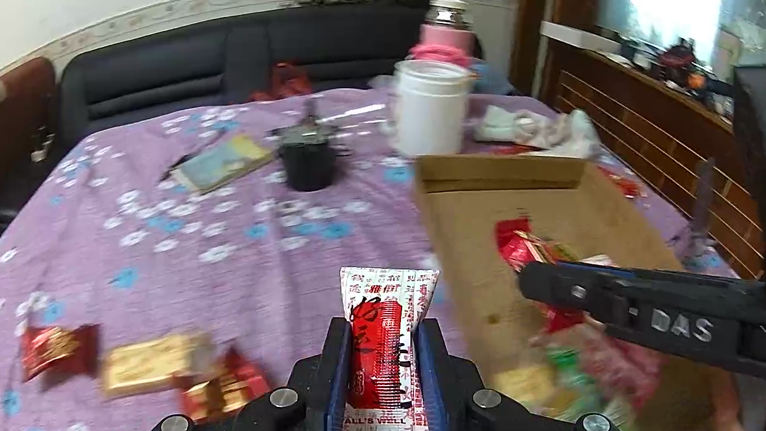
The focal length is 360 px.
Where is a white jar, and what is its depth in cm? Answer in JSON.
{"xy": [431, 107], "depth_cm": 38.0}
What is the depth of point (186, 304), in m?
0.24
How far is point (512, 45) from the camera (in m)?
1.45
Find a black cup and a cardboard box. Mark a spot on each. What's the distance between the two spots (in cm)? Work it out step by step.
Black cup: at (308, 163), depth ≈ 35.0 cm
Cardboard box: at (594, 204), depth ≈ 34.6 cm
Offset in the image plane ≈ 30.7 cm
Depth offset = 35.0 - 34.6 = 0.4 cm
Distance = sqrt(offset in the image plane^2 + depth offset^2) = sqrt(30.7^2 + 0.4^2) = 30.7 cm
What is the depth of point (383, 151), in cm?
43.4
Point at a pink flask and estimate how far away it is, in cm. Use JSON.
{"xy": [446, 30], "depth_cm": 42.3}
